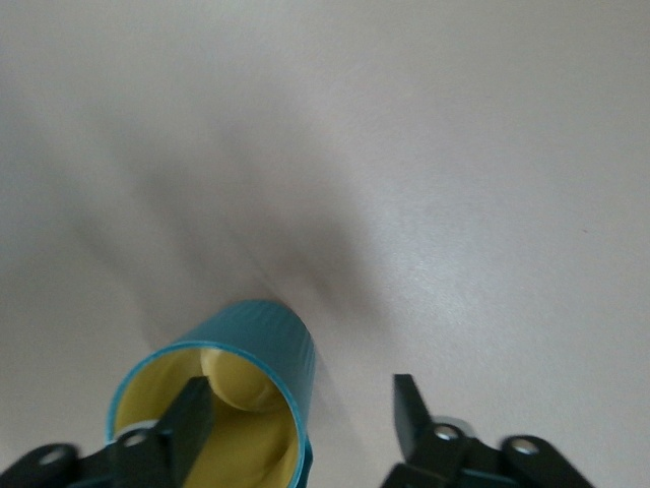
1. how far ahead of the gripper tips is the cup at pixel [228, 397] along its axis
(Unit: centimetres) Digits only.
6.9
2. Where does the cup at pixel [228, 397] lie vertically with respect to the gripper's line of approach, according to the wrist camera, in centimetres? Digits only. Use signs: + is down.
4.0
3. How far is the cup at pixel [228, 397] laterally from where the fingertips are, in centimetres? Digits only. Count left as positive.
4.9
